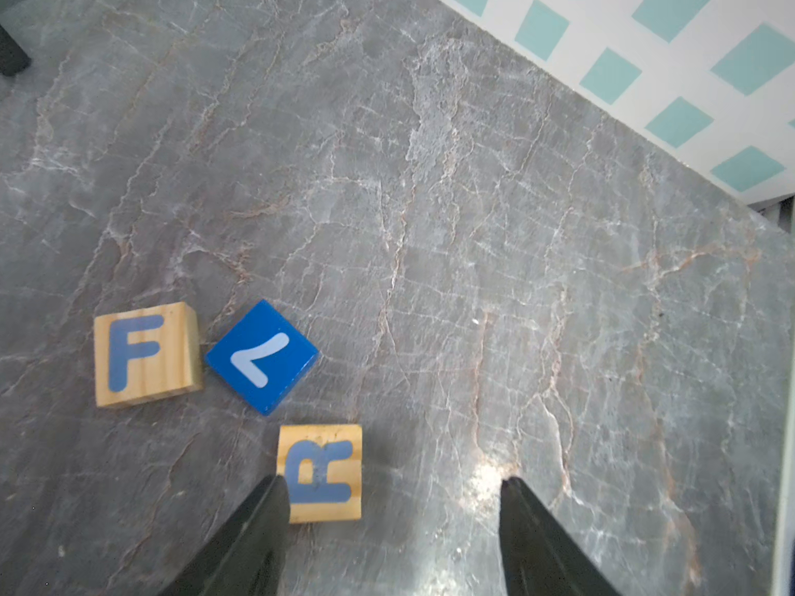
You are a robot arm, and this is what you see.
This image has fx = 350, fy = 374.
For the blue cube at pixel (264, 354) to switch to the other side of the gripper, must it move left or right in the camera's view?

right

Pushing the block at pixel (146, 343) leftward: does that bring it nearer the image centre?

no

Want the block at pixel (146, 343) closer to the image centre? Push it from which side, left or right?

left

